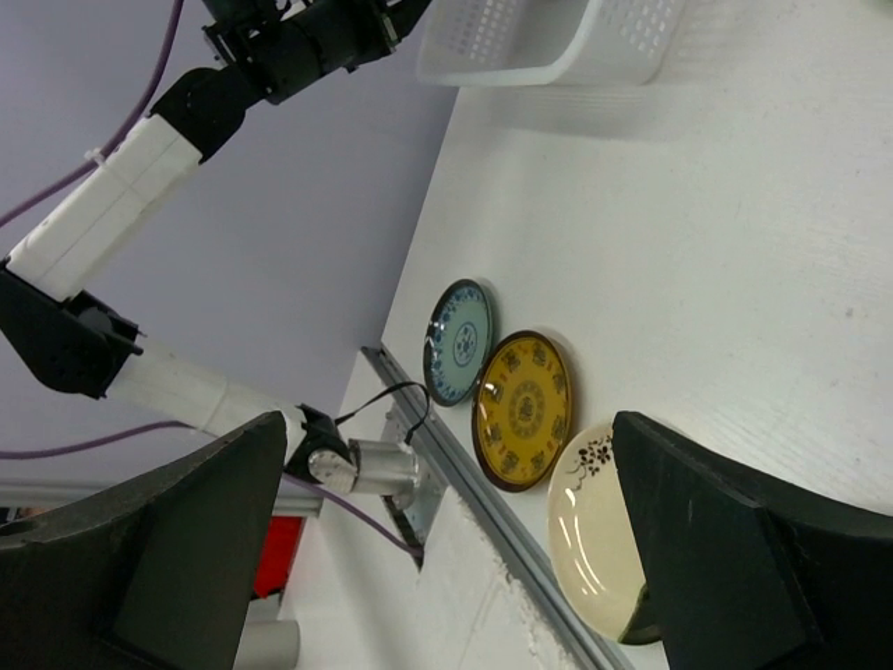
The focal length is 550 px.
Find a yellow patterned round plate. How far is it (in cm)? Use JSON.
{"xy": [522, 404], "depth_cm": 52.5}
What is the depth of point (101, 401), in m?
0.797
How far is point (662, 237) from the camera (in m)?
0.416
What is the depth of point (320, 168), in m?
0.799
